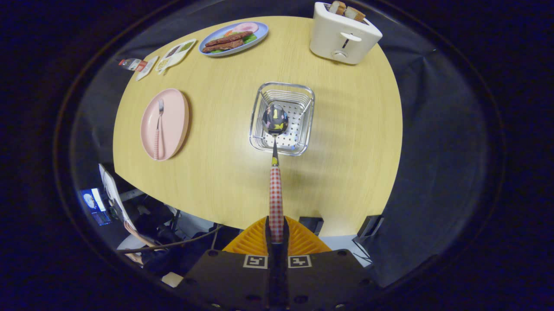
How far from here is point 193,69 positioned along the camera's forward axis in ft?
0.823

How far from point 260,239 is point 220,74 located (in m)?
0.374

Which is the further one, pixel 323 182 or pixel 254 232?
pixel 323 182

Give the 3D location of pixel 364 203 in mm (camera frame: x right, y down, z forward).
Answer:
(202, 125, 276)

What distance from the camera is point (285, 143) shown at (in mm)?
267

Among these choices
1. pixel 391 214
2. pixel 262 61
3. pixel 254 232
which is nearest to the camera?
pixel 254 232

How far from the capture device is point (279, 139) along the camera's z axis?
0.267 meters

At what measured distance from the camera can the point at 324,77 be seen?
0.249 m

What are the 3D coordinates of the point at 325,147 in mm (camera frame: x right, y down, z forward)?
(88, -24, 267)

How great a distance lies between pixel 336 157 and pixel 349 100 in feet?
0.486

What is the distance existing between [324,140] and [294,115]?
0.267ft

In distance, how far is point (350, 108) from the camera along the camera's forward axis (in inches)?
10.09

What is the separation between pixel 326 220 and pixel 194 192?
33.0 centimetres

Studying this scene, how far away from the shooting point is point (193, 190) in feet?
0.952

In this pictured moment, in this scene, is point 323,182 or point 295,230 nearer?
point 295,230

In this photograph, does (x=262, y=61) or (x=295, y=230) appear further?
(x=262, y=61)

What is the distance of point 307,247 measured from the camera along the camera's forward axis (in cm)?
8.0

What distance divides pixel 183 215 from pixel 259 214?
5.300ft

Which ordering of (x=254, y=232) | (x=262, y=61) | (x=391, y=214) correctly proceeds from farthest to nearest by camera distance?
(x=391, y=214), (x=262, y=61), (x=254, y=232)

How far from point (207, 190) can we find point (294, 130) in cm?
24.8

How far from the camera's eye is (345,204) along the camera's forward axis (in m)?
0.278

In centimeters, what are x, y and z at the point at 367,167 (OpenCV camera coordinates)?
(19.2, 2.4, 26.8)

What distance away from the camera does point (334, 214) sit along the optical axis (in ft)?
0.923
